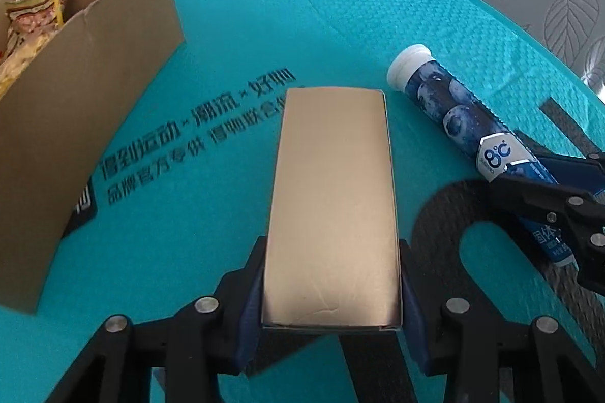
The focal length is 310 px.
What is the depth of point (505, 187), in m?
0.131
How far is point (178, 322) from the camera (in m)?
0.066
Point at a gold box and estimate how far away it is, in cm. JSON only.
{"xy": [335, 198], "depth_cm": 10.6}
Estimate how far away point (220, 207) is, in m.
0.146
